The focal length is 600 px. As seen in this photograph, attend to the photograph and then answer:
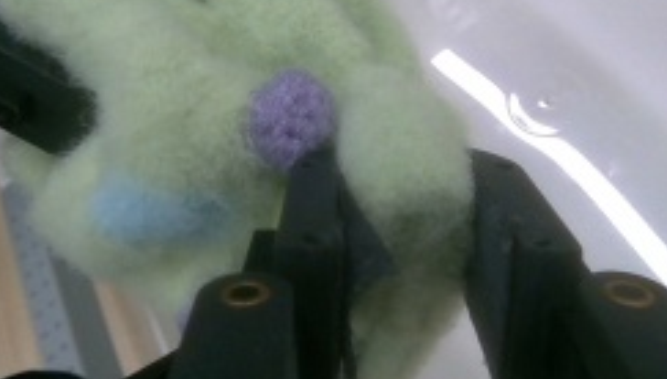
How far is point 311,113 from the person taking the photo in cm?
8.8

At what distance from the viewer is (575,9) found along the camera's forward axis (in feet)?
0.704

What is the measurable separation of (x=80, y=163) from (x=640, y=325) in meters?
0.085

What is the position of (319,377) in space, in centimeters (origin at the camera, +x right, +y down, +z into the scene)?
(-0.2, 2.3, 7.5)

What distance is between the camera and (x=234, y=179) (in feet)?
0.291

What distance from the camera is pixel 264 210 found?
0.092 meters

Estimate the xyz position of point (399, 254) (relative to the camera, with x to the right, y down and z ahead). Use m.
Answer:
(0.009, 0.009, 0.085)

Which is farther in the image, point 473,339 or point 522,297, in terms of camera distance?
point 473,339

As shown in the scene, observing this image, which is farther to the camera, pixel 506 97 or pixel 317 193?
pixel 506 97

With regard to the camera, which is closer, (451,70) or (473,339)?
(473,339)

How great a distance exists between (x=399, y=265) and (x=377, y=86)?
2.7 centimetres

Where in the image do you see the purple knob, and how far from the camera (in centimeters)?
[295,116], 8.7 centimeters

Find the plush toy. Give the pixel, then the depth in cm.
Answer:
[218, 127], 8.7 cm

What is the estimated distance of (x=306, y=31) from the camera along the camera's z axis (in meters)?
0.096

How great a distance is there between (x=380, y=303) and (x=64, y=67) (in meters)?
0.065

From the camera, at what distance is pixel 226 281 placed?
0.070m

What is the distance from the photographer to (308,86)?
8.9 cm

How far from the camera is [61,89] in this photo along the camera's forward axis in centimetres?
10.0
